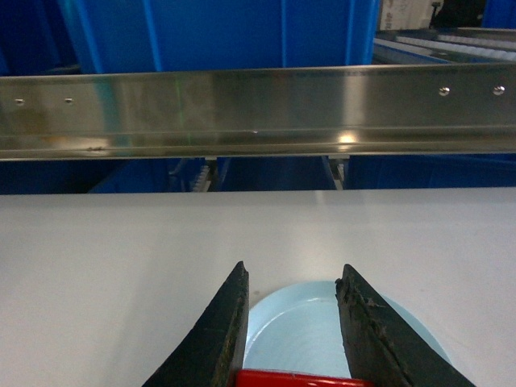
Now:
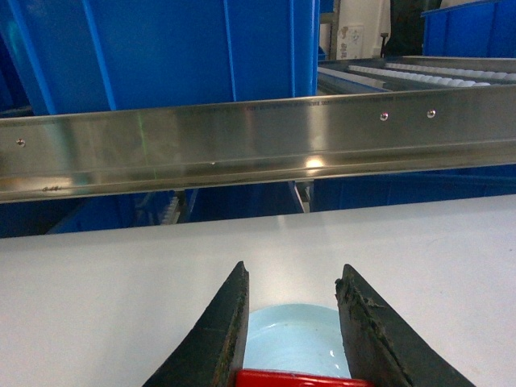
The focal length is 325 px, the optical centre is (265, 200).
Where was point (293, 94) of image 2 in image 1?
[347, 62]
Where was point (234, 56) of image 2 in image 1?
[285, 16]
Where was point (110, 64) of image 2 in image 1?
[157, 22]
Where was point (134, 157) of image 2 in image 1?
[175, 121]
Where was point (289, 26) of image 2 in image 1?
out of view
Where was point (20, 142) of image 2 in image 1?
[68, 100]
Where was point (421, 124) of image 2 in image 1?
[484, 101]
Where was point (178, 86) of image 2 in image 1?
[224, 48]
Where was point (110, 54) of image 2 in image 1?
[157, 11]
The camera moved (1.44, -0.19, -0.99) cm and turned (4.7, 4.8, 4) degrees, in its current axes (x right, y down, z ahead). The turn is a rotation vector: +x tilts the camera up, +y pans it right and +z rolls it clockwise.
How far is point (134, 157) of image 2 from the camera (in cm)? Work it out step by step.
Same point in image 1: (175, 121)
Lens distortion: small
Without the rotation = (175, 121) rotated by (-4.7, -4.8, -4) degrees = (142, 154)
Shift in x = 142 - 134 = 8 px, too small to triangulate
Depth by eye ≈ 38.7 cm
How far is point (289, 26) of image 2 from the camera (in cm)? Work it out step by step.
Same point in image 1: out of view, so can't triangulate
Depth by eye ≈ 33.7 cm
